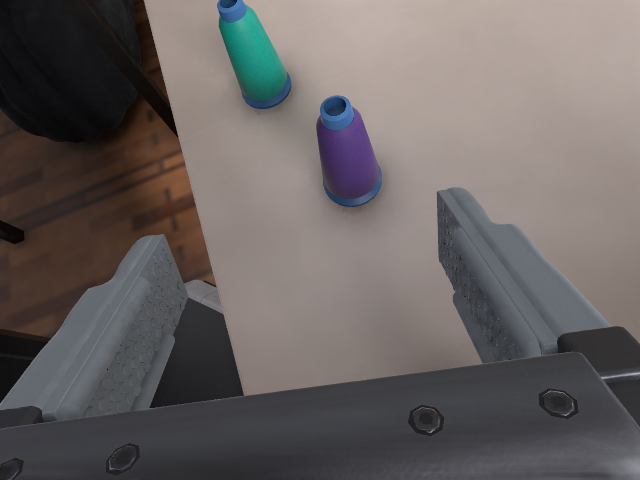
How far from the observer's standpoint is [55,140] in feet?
5.033

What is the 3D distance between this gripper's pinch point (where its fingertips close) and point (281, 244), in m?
0.282

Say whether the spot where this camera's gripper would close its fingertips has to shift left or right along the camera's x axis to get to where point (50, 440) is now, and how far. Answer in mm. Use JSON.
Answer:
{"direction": "left", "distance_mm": 36}

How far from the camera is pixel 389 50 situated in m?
0.496

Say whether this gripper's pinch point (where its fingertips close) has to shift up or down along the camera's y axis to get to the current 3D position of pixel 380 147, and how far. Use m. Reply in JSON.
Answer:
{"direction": "up", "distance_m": 0.101}

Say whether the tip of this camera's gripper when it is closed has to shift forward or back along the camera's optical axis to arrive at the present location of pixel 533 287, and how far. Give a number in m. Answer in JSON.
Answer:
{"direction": "back", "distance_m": 0.062}

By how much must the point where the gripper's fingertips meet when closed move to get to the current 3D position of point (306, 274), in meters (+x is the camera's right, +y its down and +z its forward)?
(-0.008, 0.032, 0.263)

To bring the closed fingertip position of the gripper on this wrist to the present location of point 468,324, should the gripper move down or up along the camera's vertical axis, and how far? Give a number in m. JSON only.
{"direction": "down", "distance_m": 0.022}

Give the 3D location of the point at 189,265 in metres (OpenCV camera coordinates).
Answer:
(-0.409, 0.080, 1.330)

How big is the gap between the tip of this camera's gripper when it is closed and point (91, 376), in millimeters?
80

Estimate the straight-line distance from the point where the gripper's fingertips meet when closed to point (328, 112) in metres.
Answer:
0.218

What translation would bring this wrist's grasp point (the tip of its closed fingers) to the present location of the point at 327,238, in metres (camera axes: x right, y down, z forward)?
(0.013, -0.004, 0.273)

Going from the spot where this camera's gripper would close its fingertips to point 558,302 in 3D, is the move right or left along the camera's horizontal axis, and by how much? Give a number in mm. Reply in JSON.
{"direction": "right", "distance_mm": 54}

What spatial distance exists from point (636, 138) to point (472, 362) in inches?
10.53

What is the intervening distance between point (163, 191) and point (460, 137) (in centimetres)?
122.1

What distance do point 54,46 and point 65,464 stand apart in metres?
1.541

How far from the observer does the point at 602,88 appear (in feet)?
1.406

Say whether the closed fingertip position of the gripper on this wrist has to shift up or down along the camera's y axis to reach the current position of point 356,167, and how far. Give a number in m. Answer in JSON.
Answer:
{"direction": "up", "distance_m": 0.067}

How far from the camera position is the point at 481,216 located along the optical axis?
0.123 metres

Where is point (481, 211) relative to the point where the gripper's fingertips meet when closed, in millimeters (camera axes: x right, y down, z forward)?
(53, -11, -27)
